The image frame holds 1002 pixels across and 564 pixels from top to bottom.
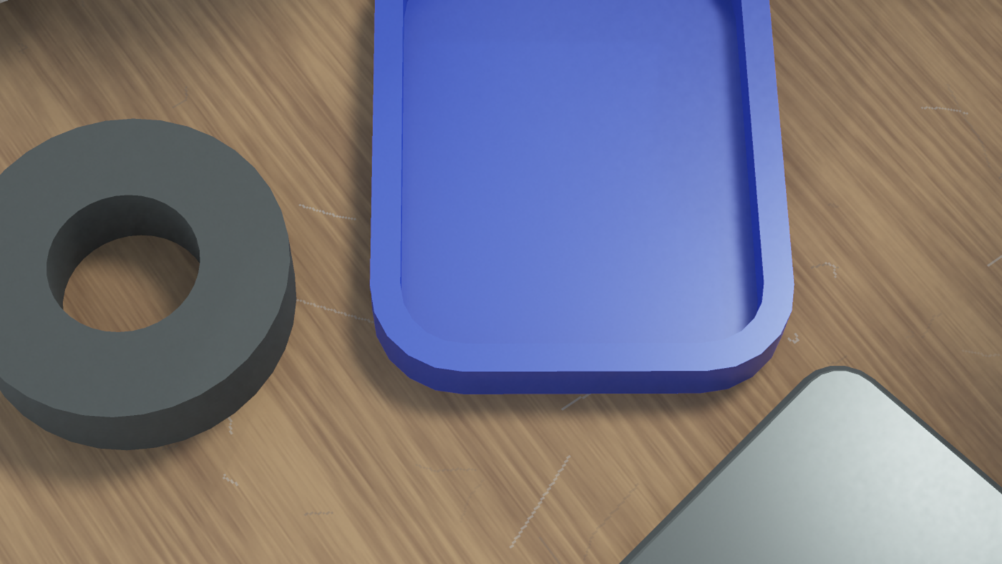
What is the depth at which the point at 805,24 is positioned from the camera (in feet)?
1.495

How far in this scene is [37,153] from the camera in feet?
1.360

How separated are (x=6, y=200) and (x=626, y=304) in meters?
0.135

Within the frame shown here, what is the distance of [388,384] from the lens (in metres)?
0.414

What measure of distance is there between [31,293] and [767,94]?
0.547 feet

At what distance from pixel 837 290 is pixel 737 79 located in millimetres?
56

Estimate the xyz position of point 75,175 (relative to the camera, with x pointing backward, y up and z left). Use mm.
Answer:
(-412, 23, 91)

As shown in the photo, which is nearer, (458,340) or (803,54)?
(458,340)

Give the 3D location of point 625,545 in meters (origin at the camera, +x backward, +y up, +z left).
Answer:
(-0.400, -0.055, -0.026)

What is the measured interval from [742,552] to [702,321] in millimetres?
54

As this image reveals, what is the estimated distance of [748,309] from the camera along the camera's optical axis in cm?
42.0

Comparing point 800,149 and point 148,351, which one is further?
point 800,149

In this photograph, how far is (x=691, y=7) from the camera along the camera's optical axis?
1.488 feet

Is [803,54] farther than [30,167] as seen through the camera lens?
Yes

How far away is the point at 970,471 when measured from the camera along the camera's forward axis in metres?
0.399

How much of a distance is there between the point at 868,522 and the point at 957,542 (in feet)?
0.060

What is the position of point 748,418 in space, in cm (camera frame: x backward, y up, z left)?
(-41.2, -2.9, -5.3)

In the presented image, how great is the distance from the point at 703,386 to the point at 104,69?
0.513 feet

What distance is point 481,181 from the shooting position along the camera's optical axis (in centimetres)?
43.2

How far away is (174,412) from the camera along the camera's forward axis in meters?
0.393

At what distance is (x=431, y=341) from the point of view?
405 mm
